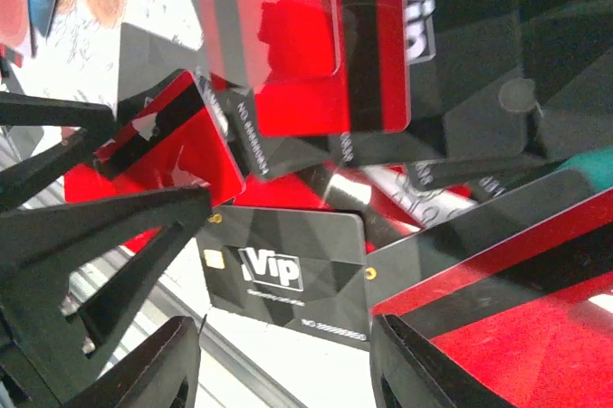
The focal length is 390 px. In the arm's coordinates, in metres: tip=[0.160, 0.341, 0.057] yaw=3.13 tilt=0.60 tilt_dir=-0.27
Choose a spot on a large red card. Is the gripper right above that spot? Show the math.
Large red card: pixel (540, 314)
Going straight down, the gripper lands at: (368, 261)
Error right in the image: about 0.050 m
Error up in the image: about -0.002 m
Image right, in the arm's axes = (cos(yaw), sin(yaw)) = (cos(3.13), sin(3.13)) = (-1.000, 0.012)
Image up, in the arm's axes = (-sin(yaw), cos(yaw)) = (-0.012, -1.000)
Move = error right * image right + error up * image up = 0.050 * (-1.000, 0.012) + (-0.002) * (-0.012, -1.000) = (-0.050, 0.003) m
Target = tip + move = (0.160, 0.341) + (-0.050, 0.003) = (0.110, 0.344) m
Length of the move = sqrt((-0.050)^2 + 0.003^2) = 0.050 m
Lined up (within 0.02 m)? 0.050 >= 0.02, so no
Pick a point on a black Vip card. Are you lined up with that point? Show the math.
Black Vip card: pixel (281, 255)
Going straight down, the gripper lands at: (368, 261)
Error right in the image: about -0.037 m
Error up in the image: about -0.006 m
Image right, in the arm's axes = (cos(yaw), sin(yaw)) = (cos(3.13), sin(3.13)) = (-1.000, 0.012)
Image up, in the arm's axes = (-sin(yaw), cos(yaw)) = (-0.012, -1.000)
Move = error right * image right + error up * image up = -0.037 * (-1.000, 0.012) + (-0.006) * (-0.012, -1.000) = (0.037, 0.006) m
Target = tip + move = (0.160, 0.341) + (0.037, 0.006) = (0.197, 0.347) m
Length of the move = sqrt(0.037^2 + 0.006^2) = 0.037 m
Lined up (within 0.02 m)? 0.037 >= 0.02, so no
